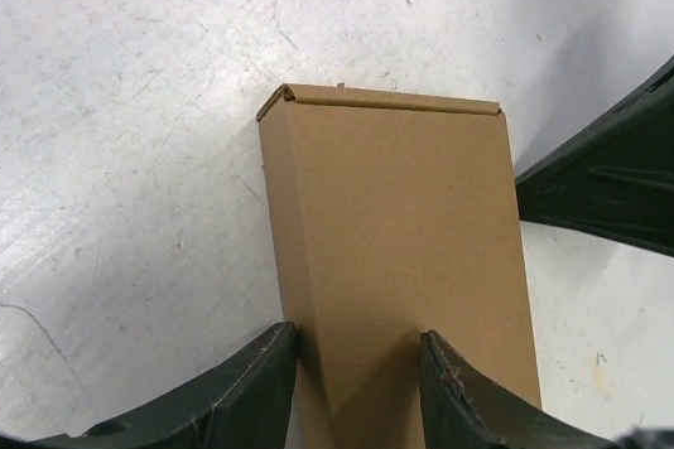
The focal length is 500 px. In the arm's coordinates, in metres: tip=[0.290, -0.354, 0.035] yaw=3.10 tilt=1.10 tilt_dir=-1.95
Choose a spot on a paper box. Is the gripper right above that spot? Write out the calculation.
Paper box: at (400, 289)
Where the gripper would land: (355, 338)
Offset right in the picture ≈ 0.010 m
Offset up in the picture ≈ 0.015 m
Picture right, in the arm's axes = (cos(yaw), sin(yaw)) = (cos(3.10), sin(3.10)) = (-0.999, 0.042)
Picture up, in the arm's axes = (-sin(yaw), cos(yaw)) = (-0.042, -0.999)
Move = offset right · picture right + offset up · picture up = 0.010 · (-0.999, 0.042) + 0.015 · (-0.042, -0.999) = (-0.011, -0.015) m
Target = tip + move = (0.290, -0.354) + (-0.011, -0.015) = (0.279, -0.369) m
Length of the move = √((-0.011)² + (-0.015)²) = 0.019 m
Lined up (within 0.02 m)? 0.019 < 0.02, so yes
